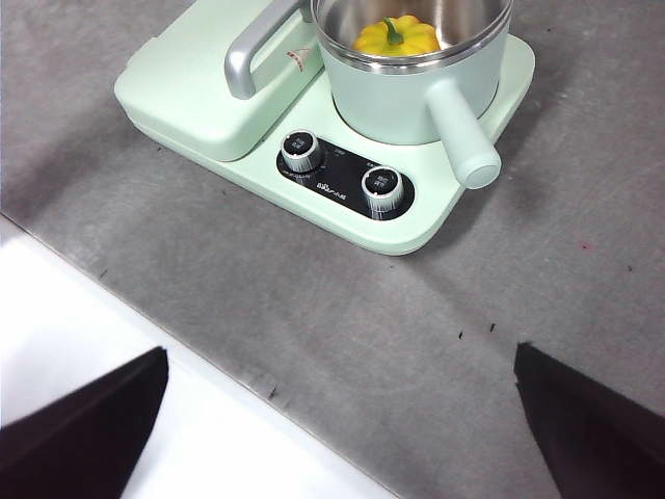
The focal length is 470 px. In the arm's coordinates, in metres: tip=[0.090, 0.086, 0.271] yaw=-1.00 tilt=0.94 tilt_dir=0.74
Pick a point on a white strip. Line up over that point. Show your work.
White strip: pixel (125, 344)
Spot straight below the gripper: (417, 473)
Error right in the picture ≈ -0.253 m
Error up in the picture ≈ 0.109 m
Picture right, in the arm's axes = (cos(yaw), sin(yaw)) = (cos(-1.00), sin(-1.00)) = (0.540, -0.841)
Picture up, in the arm's axes = (-sin(yaw), cos(yaw)) = (0.841, 0.540)
Move = error right × picture right + error up × picture up = -0.253 × (0.540, -0.841) + 0.109 × (0.841, 0.540) = (-0.045, 0.272) m
Target = tip + move = (0.090, 0.086) + (-0.045, 0.272) = (0.045, 0.358) m
Distance to move = √((-0.045)² + 0.272²) = 0.276 m
Lined up already (within 0.02 m)? 0.276 ≥ 0.02, so no
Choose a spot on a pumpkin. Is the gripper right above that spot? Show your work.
Pumpkin: pixel (397, 36)
Spot straight below the gripper: (417, 473)
Error right in the picture ≈ 0.018 m, after correcting for the viewing angle (in raw pixels, the point is left of the landing spot)
Error up in the picture ≈ 0.321 m
Picture right, in the arm's axes = (cos(yaw), sin(yaw)) = (cos(-1.00), sin(-1.00)) = (0.540, -0.841)
Picture up, in the arm's axes = (-sin(yaw), cos(yaw)) = (0.841, 0.540)
Move = error right × picture right + error up × picture up = 0.018 × (0.540, -0.841) + 0.321 × (0.841, 0.540) = (0.280, 0.158) m
Target = tip + move = (0.090, 0.086) + (0.280, 0.158) = (0.370, 0.244) m
Distance to move = √(0.280² + 0.158²) = 0.322 m
Lined up (within 0.02 m)? 0.322 ≥ 0.02, so no
